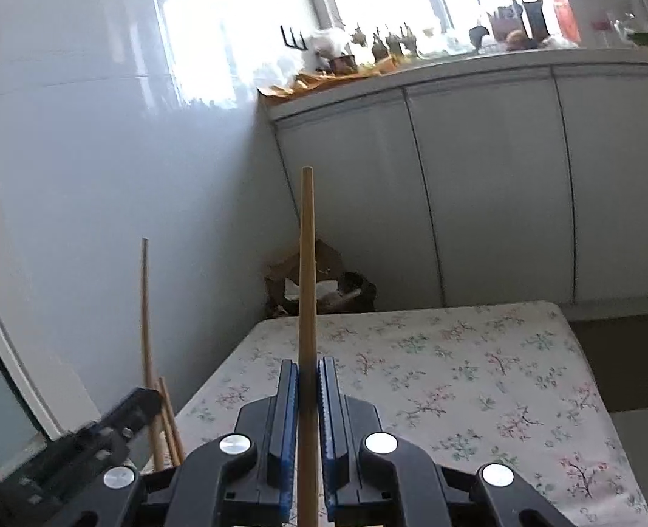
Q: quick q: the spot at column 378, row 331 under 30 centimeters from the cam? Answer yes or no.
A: No
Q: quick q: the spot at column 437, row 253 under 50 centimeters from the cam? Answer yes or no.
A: No
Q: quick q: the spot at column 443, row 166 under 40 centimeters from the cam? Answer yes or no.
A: No
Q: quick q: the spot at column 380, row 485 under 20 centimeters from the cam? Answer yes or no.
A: Yes
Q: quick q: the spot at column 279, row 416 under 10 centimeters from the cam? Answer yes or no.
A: Yes
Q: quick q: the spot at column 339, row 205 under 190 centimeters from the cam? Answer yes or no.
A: Yes
